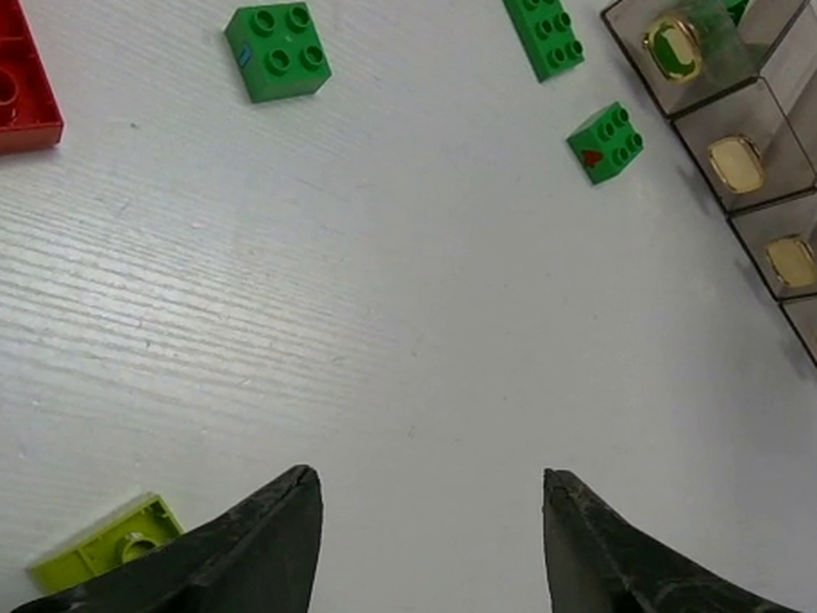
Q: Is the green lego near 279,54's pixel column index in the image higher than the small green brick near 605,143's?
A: no
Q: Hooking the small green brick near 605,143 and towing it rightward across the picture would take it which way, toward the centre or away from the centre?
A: away from the centre
